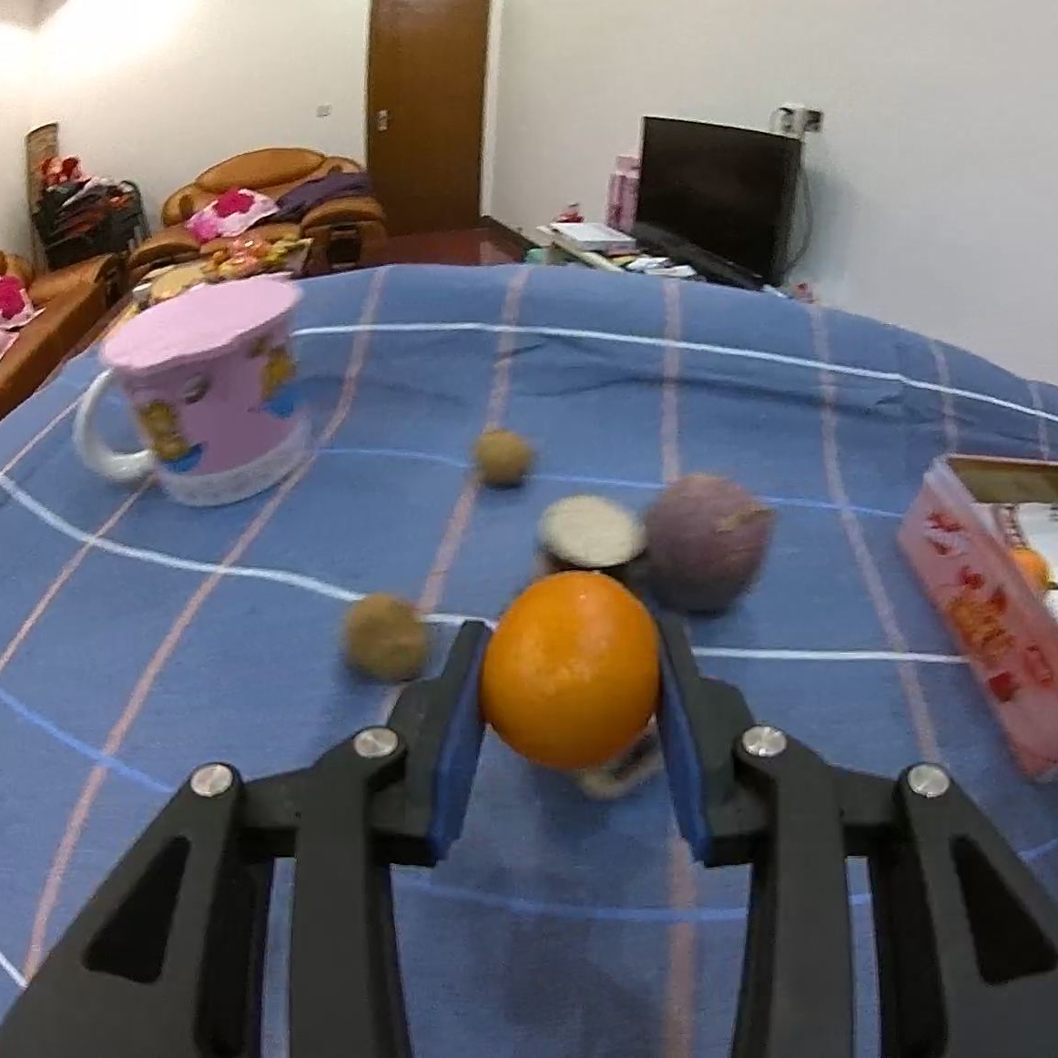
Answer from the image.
* **front-most of the pink mug near column 203, row 369, the orange near column 573, row 673:** The orange.
* **the orange near column 573, row 673 physical width:** 3.3cm.
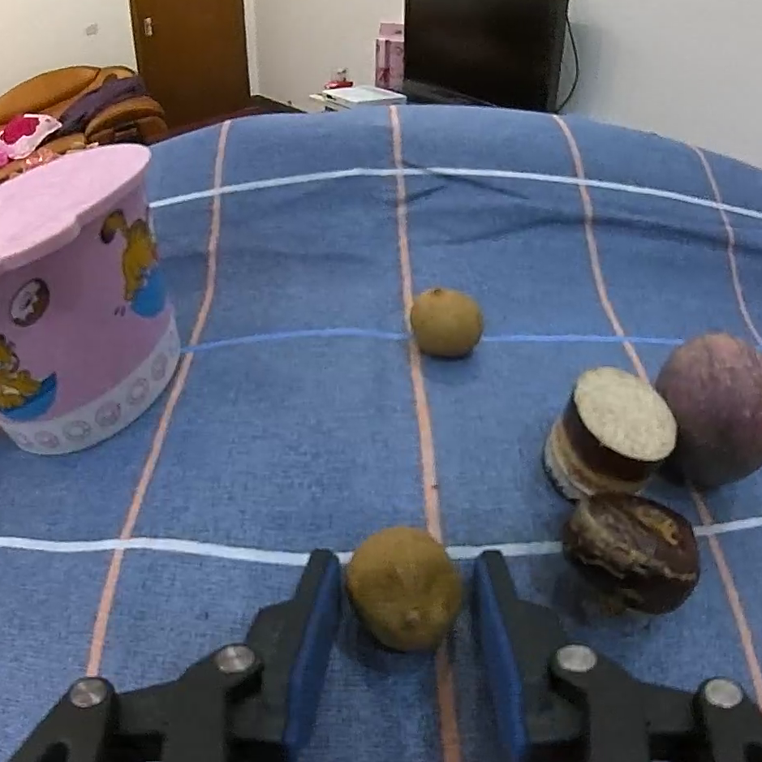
* **the small brown fruit near column 402, row 583 physical width:** 2.4cm.
